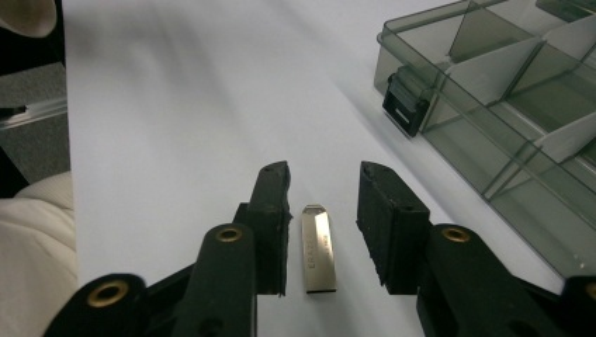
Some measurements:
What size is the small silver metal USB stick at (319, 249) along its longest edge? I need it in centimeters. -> 3.8 centimeters.
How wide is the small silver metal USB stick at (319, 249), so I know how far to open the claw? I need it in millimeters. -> 13 millimeters.
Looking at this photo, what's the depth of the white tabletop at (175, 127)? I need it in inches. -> 7.0 inches.
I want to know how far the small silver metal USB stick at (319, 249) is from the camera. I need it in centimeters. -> 13.0 centimeters.
